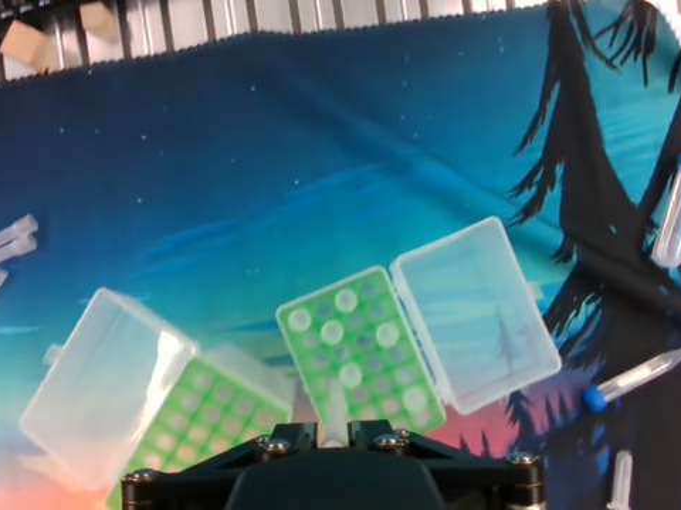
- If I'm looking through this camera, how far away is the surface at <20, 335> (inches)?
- ~23.5 in.
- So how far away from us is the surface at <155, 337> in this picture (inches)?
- ~23.4 in.
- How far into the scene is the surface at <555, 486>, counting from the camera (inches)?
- ~23.6 in.
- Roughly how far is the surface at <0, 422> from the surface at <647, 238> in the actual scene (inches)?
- ~24.7 in.
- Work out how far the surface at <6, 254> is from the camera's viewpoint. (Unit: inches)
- ~23.6 in.
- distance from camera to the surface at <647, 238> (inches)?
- ~23.8 in.
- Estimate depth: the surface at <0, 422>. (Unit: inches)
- ~23.4 in.
